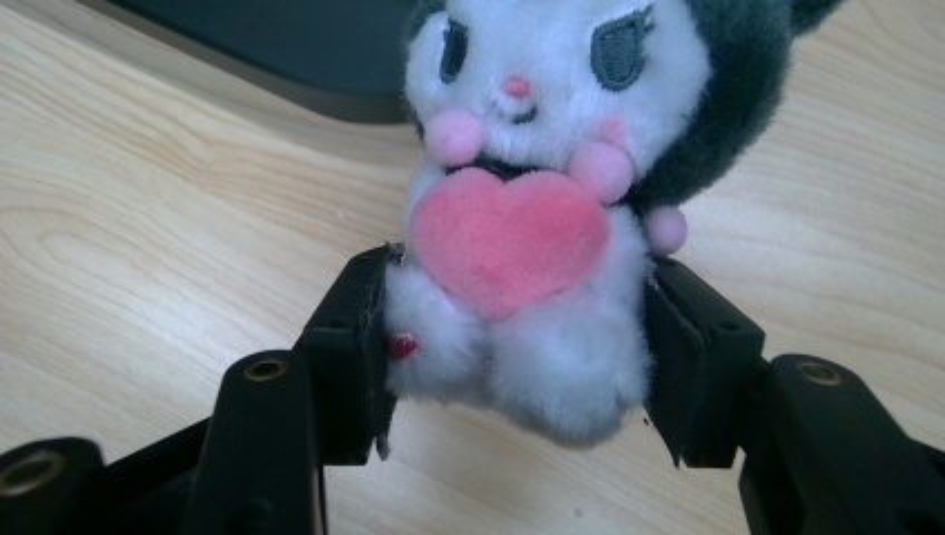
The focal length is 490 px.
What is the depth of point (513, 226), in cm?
7.5
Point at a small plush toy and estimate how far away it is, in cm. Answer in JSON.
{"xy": [591, 103], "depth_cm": 7.7}
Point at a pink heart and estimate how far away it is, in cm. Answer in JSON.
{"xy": [509, 237], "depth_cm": 7.5}
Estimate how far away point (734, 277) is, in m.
0.186
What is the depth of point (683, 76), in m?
0.076
